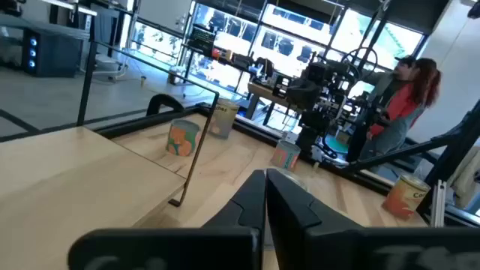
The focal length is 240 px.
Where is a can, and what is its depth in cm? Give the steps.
Location: (410, 190)
Edge pixels: (393, 214), (417, 178)
Apparent span = sqrt((417 - 393)^2 + (214 - 178)^2) = 43 px
True span ≈ 10.6 cm
Depth = focal length * true span / apparent span = 240 * 10.6 / 43 = 59.2 cm
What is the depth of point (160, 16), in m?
3.993
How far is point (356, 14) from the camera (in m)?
3.521
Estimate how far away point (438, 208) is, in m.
0.633
